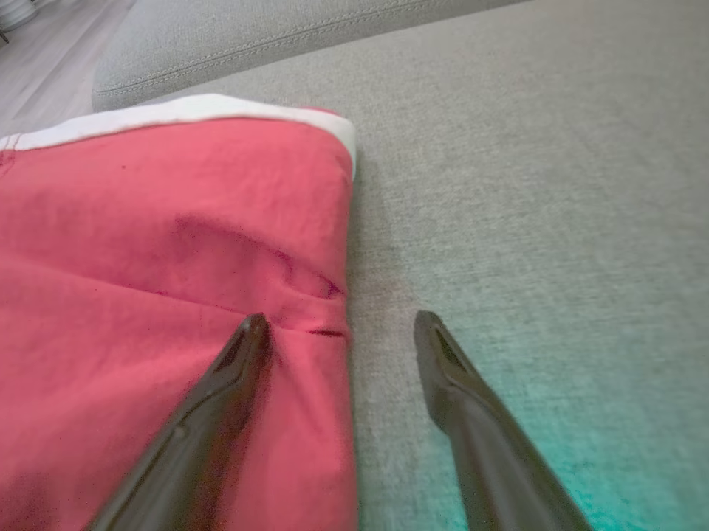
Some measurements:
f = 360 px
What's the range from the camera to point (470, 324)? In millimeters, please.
It's 103 mm away.
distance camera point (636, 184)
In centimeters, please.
12.4 cm, roughly.
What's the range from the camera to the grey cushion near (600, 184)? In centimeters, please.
Approximately 12.6 cm.
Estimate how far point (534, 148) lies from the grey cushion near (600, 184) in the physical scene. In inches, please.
Straight line: 1.1 in.
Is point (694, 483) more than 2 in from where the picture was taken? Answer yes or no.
yes
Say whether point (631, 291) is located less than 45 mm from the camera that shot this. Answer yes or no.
no
